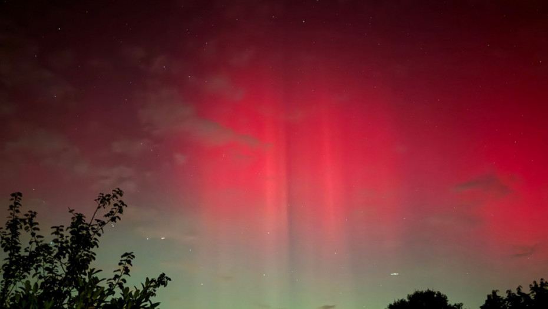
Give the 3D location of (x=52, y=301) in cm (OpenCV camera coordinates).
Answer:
(-338, 224, 511)

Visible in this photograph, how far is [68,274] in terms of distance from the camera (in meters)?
7.36

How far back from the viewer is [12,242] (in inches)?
320

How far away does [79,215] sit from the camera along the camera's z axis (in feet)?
26.5

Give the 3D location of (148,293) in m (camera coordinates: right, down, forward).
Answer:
(-2.19, 2.44, 5.86)

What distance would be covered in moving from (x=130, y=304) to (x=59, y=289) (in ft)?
7.67

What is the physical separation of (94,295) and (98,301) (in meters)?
0.12

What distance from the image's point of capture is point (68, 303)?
567cm

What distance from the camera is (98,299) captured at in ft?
18.0

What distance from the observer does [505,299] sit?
37.6 meters

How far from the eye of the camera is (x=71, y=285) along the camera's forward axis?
23.4 feet

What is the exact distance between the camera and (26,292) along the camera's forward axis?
227 inches

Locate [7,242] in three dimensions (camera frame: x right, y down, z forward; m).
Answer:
(-6.45, 2.13, 8.11)

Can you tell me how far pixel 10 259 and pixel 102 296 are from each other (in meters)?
4.11

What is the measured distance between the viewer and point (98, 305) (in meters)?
5.45

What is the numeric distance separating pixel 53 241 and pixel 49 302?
3.55m
